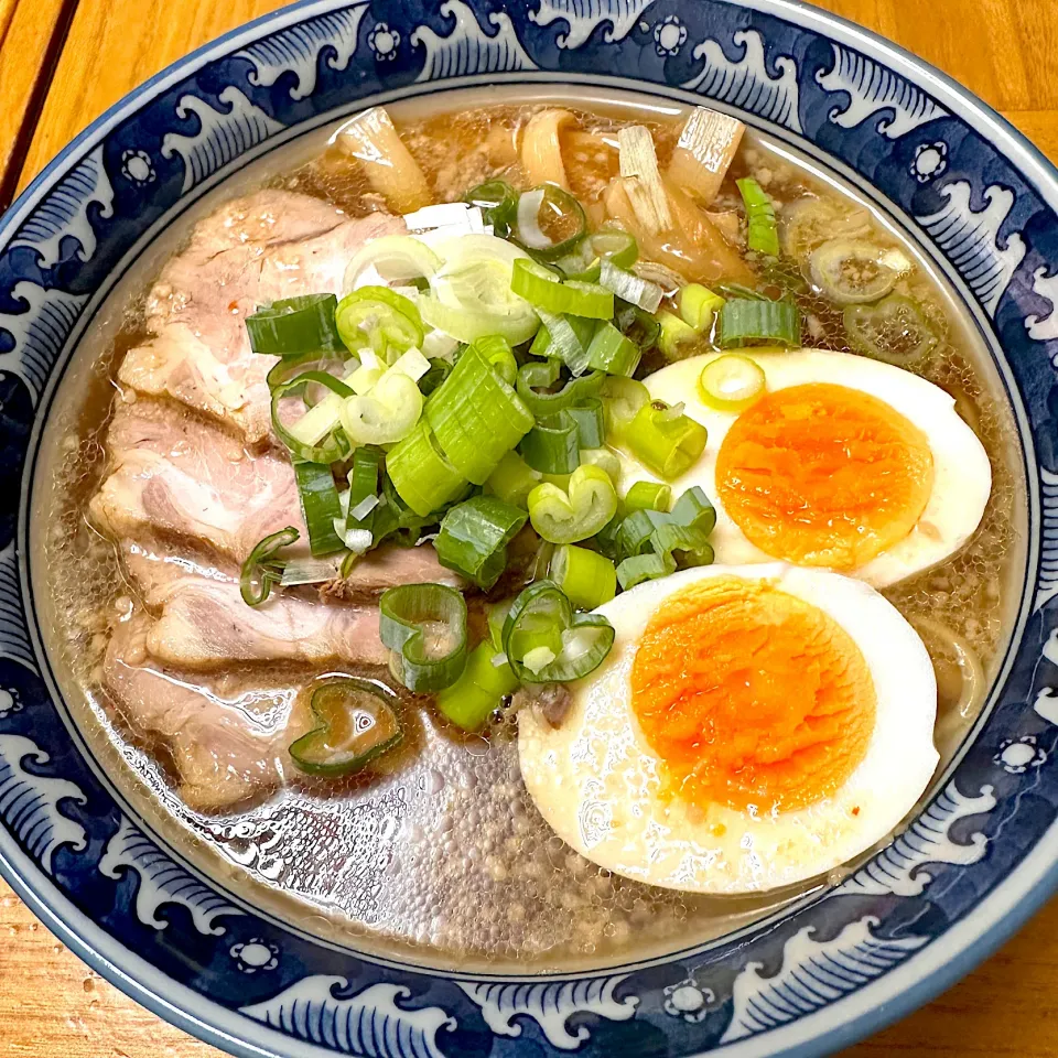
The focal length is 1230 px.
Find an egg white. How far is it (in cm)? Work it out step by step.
Location: (723, 838)
Edges: (535, 801), (935, 705)
Size in pixels = √((935 − 535)² + (801 − 705)²) = 411 px
Real size ≈ 5.6 cm
Distance = focal length × real size ÷ size in pixels = 1230 × 5.6 ÷ 411 = 16.8 cm
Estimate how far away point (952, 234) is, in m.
0.197
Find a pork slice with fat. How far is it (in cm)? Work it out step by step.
Location: (192, 482)
Edges: (110, 455), (302, 519)
Size in pixels = √((302 − 110)² + (519 − 455)²) = 202 px
Real size ≈ 3.1 cm
Distance = focal length × real size ÷ size in pixels = 1230 × 3.1 ÷ 202 = 18.9 cm
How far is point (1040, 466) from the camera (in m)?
0.185
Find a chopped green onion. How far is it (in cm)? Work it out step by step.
Location: (476, 416)
Edges: (473, 345), (479, 484)
Size in pixels = √((479 − 473)² + (484 − 345)²) = 139 px
Real size ≈ 2.0 cm
Distance = focal length × real size ÷ size in pixels = 1230 × 2.0 ÷ 139 = 17.7 cm
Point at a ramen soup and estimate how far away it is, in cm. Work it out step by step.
Location: (526, 528)
Edges: (40, 567), (1019, 497)
Size in pixels = √((1019 − 40)² + (567 − 497)²) = 981 px
Real size ≈ 14.5 cm
Distance = focal length × real size ÷ size in pixels = 1230 × 14.5 ÷ 981 = 18.2 cm
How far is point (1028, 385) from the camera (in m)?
0.188
